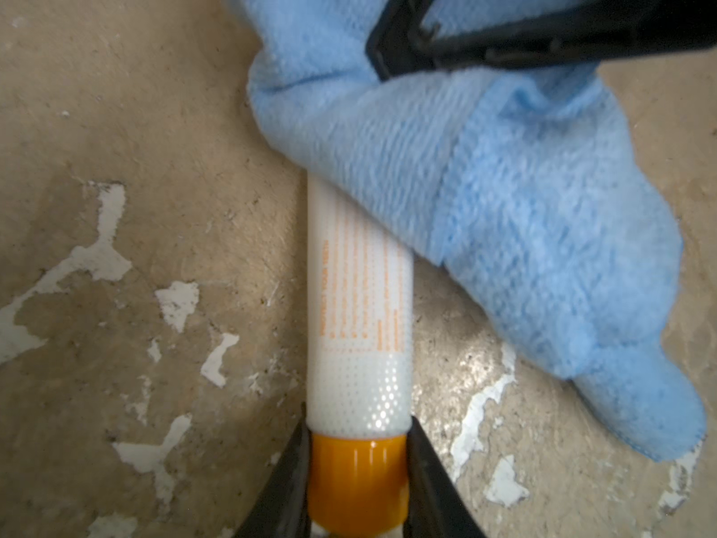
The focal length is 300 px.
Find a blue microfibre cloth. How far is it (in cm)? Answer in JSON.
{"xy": [485, 159], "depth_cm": 6.9}
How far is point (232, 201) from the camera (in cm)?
11.2
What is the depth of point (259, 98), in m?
0.09
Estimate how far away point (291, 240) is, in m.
0.11
